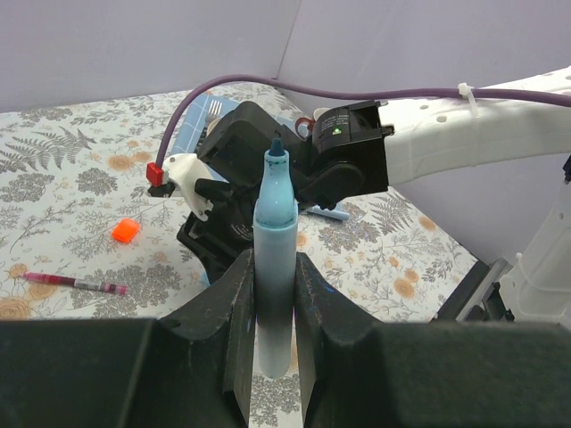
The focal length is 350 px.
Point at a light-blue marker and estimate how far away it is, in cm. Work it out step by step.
Position in the image: (277, 205)
Edge pixels: (254, 258), (294, 258)
Span in the image = 294 - 254 = 40 px
Physical span: about 1.3 cm
Depth = focal length * physical span / span in the image = 350 * 1.3 / 40 = 11.4 cm
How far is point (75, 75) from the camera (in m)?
0.626
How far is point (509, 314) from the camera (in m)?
0.445
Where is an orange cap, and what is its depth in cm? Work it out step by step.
Position in the image: (126, 231)
Edge pixels: (118, 240), (133, 220)
Span in the image = sqrt((133 - 118)^2 + (240 - 220)^2) = 25 px
Physical span: about 3.4 cm
Depth = focal length * physical span / span in the image = 350 * 3.4 / 25 = 47.6 cm
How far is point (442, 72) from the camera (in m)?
0.702
